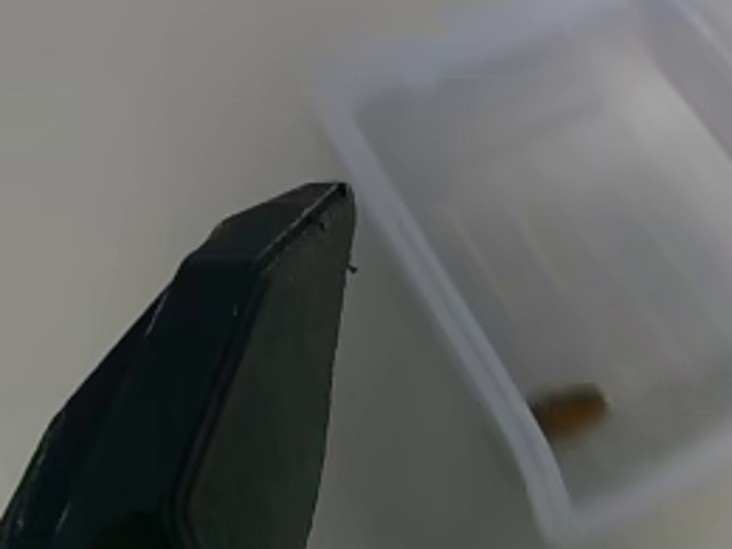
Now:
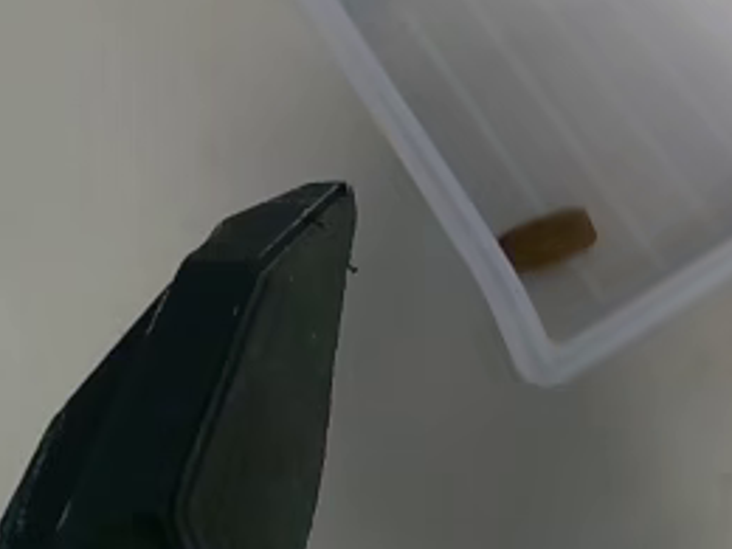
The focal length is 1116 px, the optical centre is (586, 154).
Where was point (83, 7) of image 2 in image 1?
[158, 182]
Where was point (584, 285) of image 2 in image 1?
[596, 459]
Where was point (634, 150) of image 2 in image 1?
[646, 335]
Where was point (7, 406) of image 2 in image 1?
out of view
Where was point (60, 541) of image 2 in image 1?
on the gripper
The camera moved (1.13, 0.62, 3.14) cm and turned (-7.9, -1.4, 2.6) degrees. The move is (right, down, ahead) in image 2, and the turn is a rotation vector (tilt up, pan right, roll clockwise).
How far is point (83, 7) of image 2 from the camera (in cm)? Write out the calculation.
Same point in image 1: (158, 182)
Lens distortion: small
With the camera's turn undone = (158, 182) rotated by (7.9, 1.4, -2.6) degrees = (185, 47)
Parallax in x = 185 - 83 = 102 px
Pixels from centre = 185 - 586 = -401 px
Depth = (focal length * move right - pixels from centre * move ahead) / parallax = (1116 * 1.13 - (-401) * 3.14) / 102 = (1261.08 - (-1259.14)) / 102 = 2520.22 / 102 = 24.7 cm
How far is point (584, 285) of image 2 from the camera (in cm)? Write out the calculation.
Same point in image 1: (596, 459)
Lens distortion: small
With the camera's turn undone = (596, 459) rotated by (7.9, 1.4, -2.6) degrees = (633, 297)
Parallax in x = 633 - 584 = 49 px
Pixels from centre = 633 - 586 = 47 px
Depth = (focal length * move right - pixels from centre * move ahead) / parallax = (1116 * 1.13 - 47 * 3.14) / 49 = (1261.08 - 147.58) / 49 = 1113.5 / 49 = 22.7 cm
